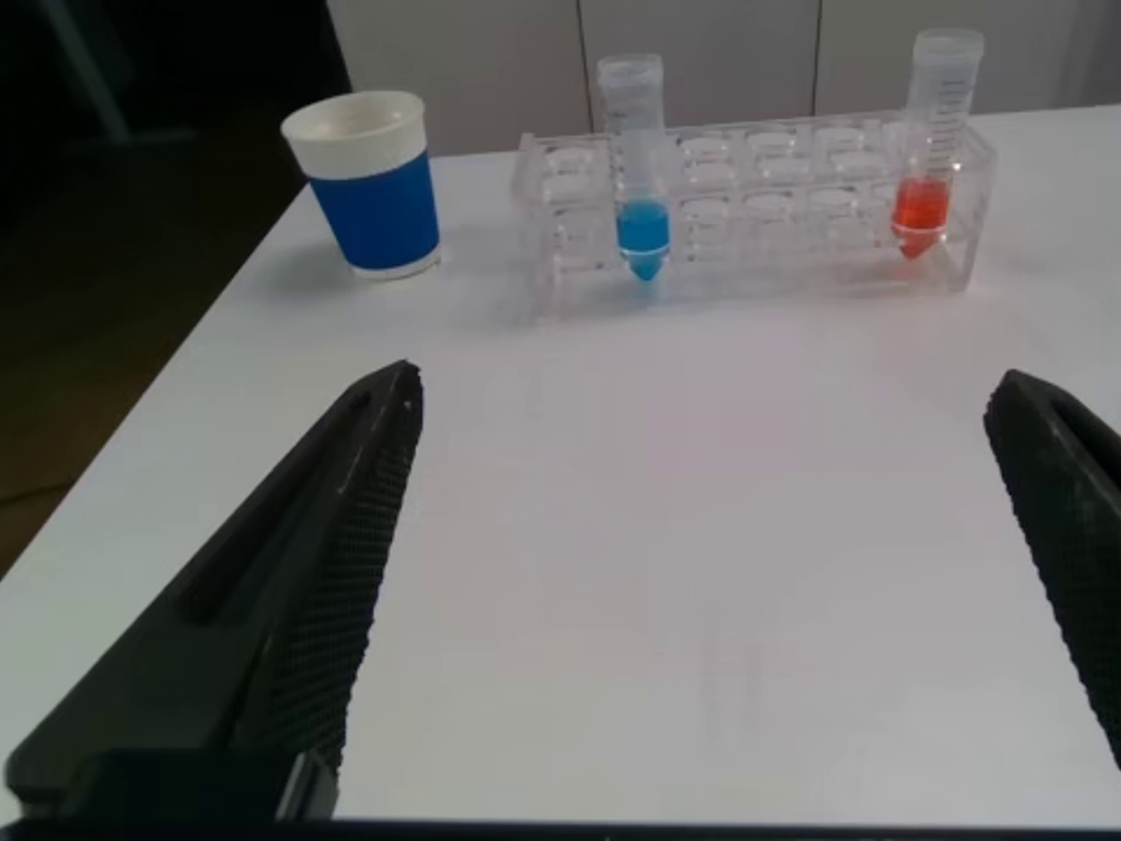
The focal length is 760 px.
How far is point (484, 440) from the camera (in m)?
0.344
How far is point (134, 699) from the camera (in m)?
0.065
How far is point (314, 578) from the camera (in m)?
0.080
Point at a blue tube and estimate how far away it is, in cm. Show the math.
Location: (641, 176)
Opposite edges: (628, 54), (640, 278)
Apparent size = √((640 − 628)² + (278 − 54)²) = 224 px
True size ≈ 11.0 cm
Distance = focal length × true size ÷ apparent size = 760 × 11.0 ÷ 224 = 37.3 cm
